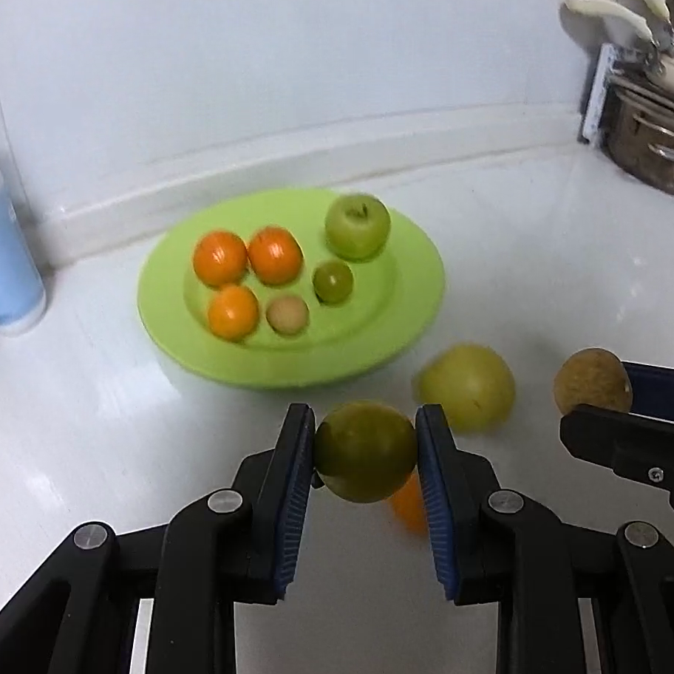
Input: To find the brown fruit at (592, 382) in a copy of this photo flipped top-to-bottom, should you look on the right or left?
Output: right
Input: Subtracting the camera distance of the green apple from that of the brown fruit at (592, 382), is the result positive or negative?
Output: negative
Input: Which way would a fan aimed from the brown fruit at (592, 382) at the green apple push the air, left or right as seen by the camera?
Output: left
Input: If the green apple should be pushed toward the large yellow-green fruit at (466, 389), do the fingers go on its right or left side in the camera image?
Output: left
Input: In a depth visualization where nearer surfaces are drawn brighter, which would appear brighter, the dark green round fruit at (366, 451) or the green apple?
Output: the dark green round fruit
Input: If a banner gradually covered the image from the bottom up, which of the orange at (409, 502) or the brown fruit at (592, 382) would be hidden first?
Output: the orange
